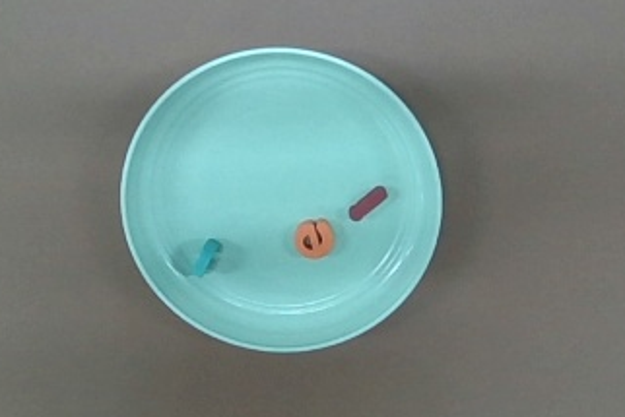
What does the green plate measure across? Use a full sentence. The real width of the green plate is roughly 197 mm.
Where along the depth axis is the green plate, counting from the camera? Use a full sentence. Seen from the camera, the green plate lies at a depth of 473 mm.
